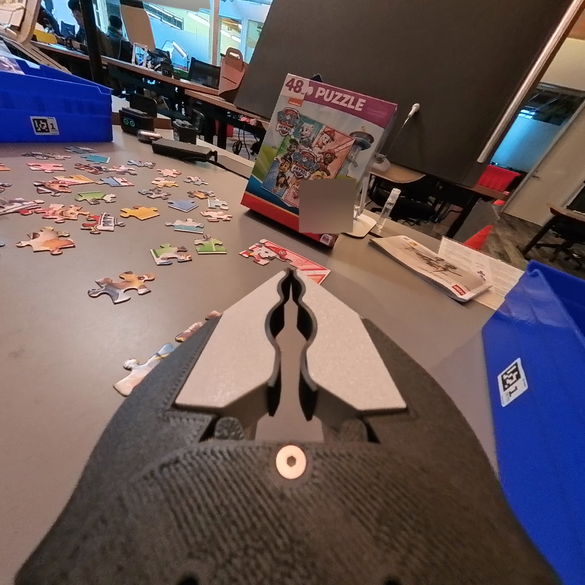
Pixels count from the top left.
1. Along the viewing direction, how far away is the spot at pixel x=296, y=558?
1.5 inches
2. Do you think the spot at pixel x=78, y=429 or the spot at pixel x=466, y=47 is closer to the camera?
The spot at pixel x=78, y=429
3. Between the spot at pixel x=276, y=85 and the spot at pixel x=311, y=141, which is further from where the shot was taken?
The spot at pixel x=276, y=85
